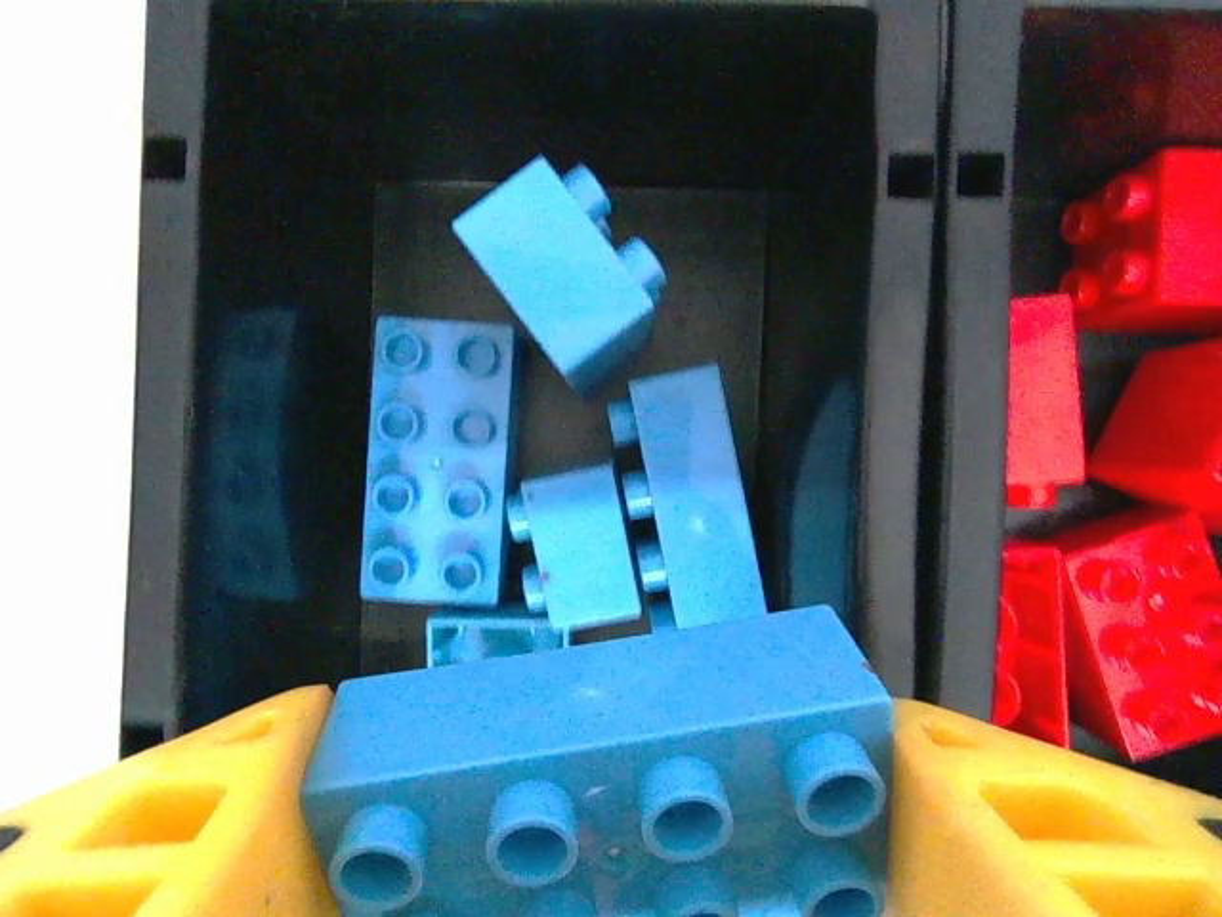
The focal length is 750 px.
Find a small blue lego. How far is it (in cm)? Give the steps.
Location: (701, 562)
Opposite edges: (627, 511), (741, 488)
Apparent span = sqrt((741 - 627)^2 + (511 - 488)^2) = 116 px
Physical span: about 2.4 cm
Distance from the camera = focal length * physical span / apparent span = 750 * 2.4 / 116 = 15.5 cm
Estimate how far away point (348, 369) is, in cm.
17.4
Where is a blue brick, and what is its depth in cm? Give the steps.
Location: (673, 772)
Opposite edges: (312, 761), (888, 761)
Apparent span = 888 - 312 = 576 px
Physical span: about 6.3 cm
Distance from the camera = focal length * physical span / apparent span = 750 * 6.3 / 576 = 8.2 cm
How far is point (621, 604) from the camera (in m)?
0.157
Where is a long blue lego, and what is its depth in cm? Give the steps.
Location: (443, 373)
Opposite edges: (431, 602), (447, 321)
Apparent span = sqrt((447 - 431)^2 + (602 - 321)^2) = 281 px
Physical span: about 6.3 cm
Distance from the camera = focal length * physical span / apparent span = 750 * 6.3 / 281 = 16.8 cm
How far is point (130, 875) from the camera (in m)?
0.056
